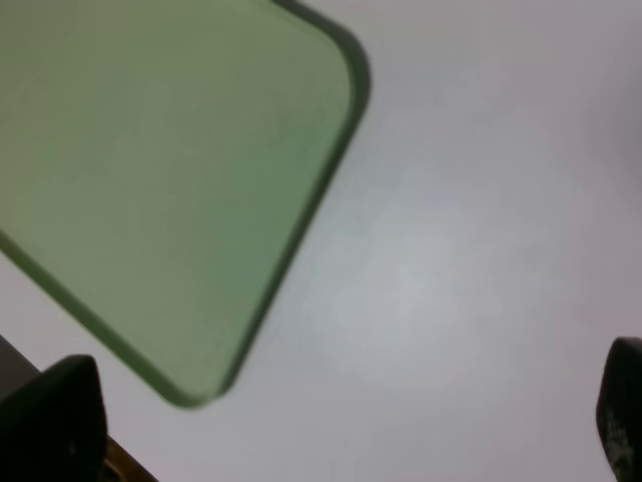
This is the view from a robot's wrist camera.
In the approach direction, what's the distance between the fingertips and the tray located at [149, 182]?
29.6 centimetres
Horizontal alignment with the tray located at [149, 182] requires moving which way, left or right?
left
